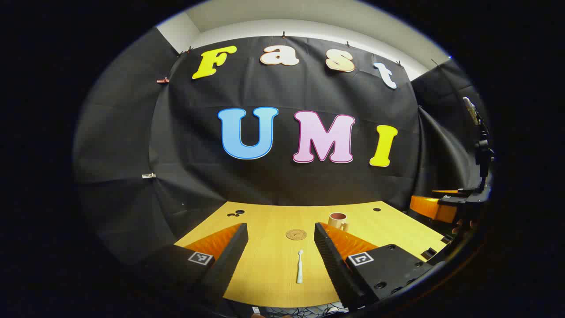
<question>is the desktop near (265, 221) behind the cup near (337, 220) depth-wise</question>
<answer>Yes.</answer>
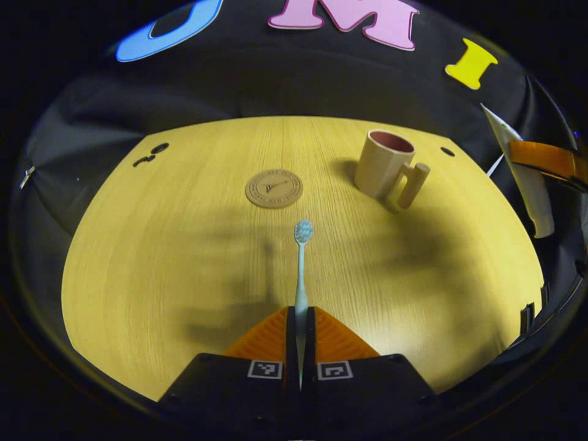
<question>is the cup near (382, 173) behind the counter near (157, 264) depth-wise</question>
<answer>Yes.</answer>
